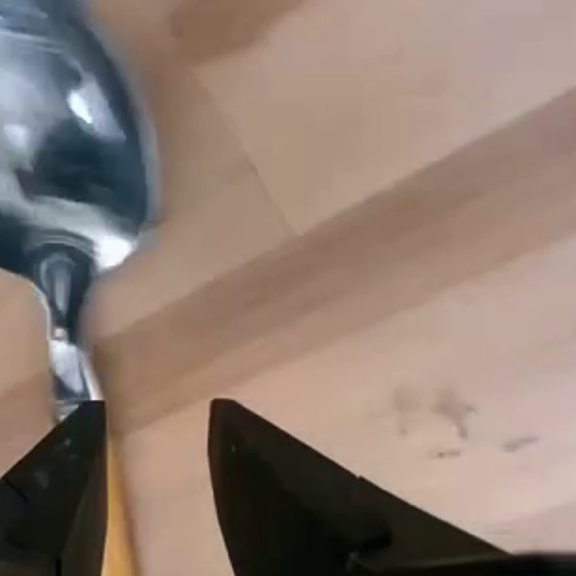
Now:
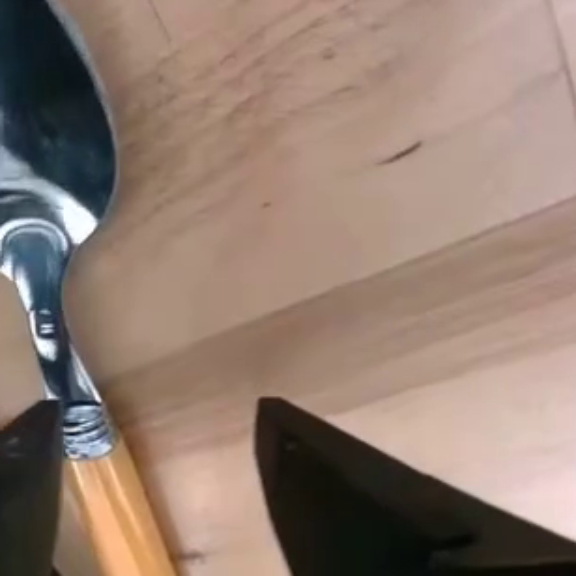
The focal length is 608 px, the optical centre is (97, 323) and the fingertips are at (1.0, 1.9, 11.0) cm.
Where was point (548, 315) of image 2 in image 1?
[281, 334]
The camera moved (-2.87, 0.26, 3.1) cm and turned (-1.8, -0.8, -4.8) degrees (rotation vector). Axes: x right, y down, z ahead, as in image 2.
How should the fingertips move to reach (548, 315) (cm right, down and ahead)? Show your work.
Same point in image 1: (281, 334)
Lens distortion: small
Without the rotation = (281, 334) rotated by (1.8, 0.8, 4.8) degrees = (289, 331)
Disparity in x = 289 − 548 = -259 px
Pixels from centre = 289 − 97 = 192 px
Depth = (focal length × move right − pixels from centre × move ahead) / disparity = (608 × (-2.87) − 192 × 3.1) / (-259) = (-1744.96 − 595.2) / (-259) = -2340.16 / (-259) = 9.0 cm
Right of the camera = (x − centre x) × depth / focal length = (548 − 97) × 9.0 / 608 = 6.7 cm
Down from the camera = (y − centre y) × depth / focal length = (315 − 323) × 9.0 / 608 = -0.1 cm
From the fingertips = (right, down, depth) − fingertips = (6.7, -0.1, 9.0) − (1.0, 1.9, 11.0) = (5.7, -2.0, -2.0) cm
Between the fingers? no
